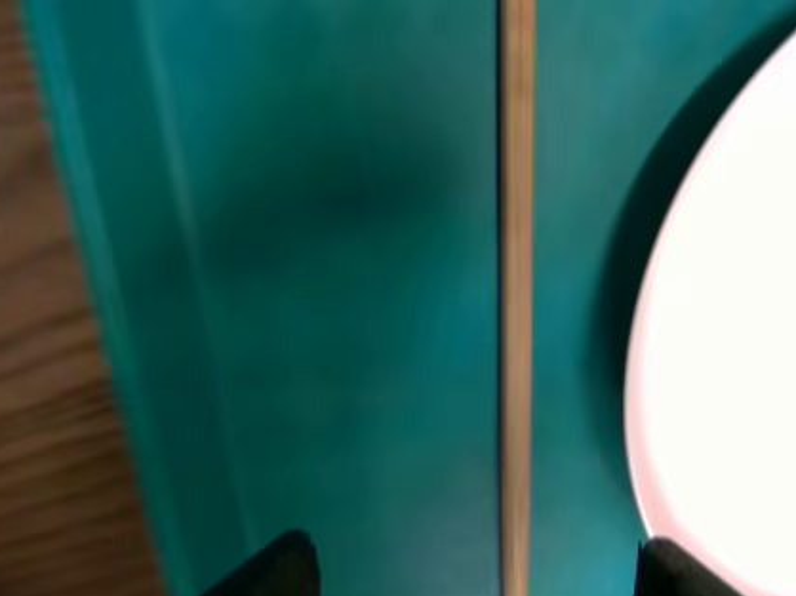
Tell me how much farther the gripper must advance to line up with the thin wooden chopstick.
Answer: approximately 74 mm
What movement along the gripper's own three axes takes its tips to the teal plastic serving tray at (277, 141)?
Answer: left by 43 mm; up by 53 mm; forward by 67 mm
How far should the fingers shift up or down, in the wrist frame, to be in line with the thin wooden chopstick?
Answer: up by 72 mm
What lateral offset do the fingertips have to make up to be aligned with the thin wooden chopstick?
Answer: right by 9 mm
